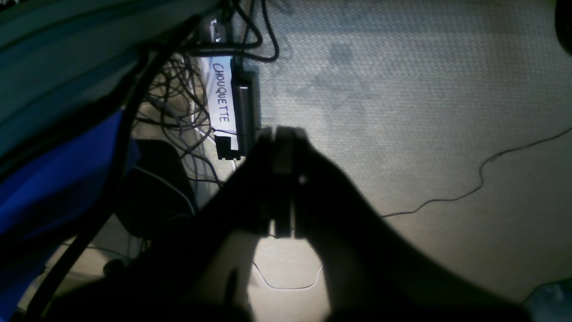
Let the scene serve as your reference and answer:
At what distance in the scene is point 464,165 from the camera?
40.3 centimetres

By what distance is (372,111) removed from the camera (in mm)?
358

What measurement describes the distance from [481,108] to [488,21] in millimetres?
111

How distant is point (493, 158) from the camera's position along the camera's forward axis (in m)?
0.39

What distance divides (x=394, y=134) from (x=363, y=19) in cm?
16.4

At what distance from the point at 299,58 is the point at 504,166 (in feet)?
1.18

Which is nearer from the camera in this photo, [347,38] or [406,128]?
[347,38]

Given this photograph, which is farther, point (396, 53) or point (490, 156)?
point (490, 156)

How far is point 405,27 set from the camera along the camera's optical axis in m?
0.30

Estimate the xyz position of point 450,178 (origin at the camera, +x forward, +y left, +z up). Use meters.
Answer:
(0.418, -0.269, -0.029)

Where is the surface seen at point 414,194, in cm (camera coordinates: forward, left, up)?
(43.9, -22.0, -5.7)

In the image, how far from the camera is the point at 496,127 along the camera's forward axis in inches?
14.33

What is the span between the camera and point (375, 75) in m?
0.33

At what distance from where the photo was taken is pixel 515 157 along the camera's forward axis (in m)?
0.39

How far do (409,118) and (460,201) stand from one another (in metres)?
0.20

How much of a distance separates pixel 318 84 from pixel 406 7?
12.8cm

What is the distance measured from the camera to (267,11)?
0.29m

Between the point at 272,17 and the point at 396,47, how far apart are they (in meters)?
0.15

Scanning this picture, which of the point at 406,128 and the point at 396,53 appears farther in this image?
the point at 406,128

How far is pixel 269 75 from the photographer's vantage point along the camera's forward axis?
333mm

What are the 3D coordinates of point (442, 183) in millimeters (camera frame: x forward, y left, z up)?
(423, -260, -37)
